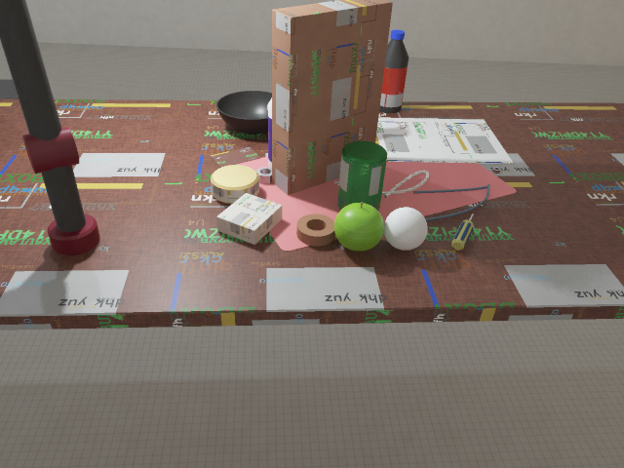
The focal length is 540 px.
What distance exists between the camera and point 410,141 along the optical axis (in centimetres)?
115.9

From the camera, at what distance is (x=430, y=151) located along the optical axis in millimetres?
1126

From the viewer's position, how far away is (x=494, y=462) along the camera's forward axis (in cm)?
151.1

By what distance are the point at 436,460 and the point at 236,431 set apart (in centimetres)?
56.6

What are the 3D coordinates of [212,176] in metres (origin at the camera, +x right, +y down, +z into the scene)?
(-0.175, -0.100, 0.943)

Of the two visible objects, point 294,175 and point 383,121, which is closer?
point 294,175

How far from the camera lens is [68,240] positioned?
31.02 inches

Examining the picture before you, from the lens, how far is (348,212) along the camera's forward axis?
81.4cm

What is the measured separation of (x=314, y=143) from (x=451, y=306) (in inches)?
14.57

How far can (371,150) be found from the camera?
2.895 feet

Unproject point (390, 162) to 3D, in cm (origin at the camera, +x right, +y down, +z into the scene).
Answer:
(15.6, -14.3, 108.3)

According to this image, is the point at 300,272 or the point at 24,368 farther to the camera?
the point at 24,368

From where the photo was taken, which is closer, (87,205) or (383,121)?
(87,205)

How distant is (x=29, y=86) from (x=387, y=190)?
59.8 centimetres

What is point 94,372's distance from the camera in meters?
1.693

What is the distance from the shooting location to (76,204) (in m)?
0.783

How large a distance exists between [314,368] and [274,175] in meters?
0.938
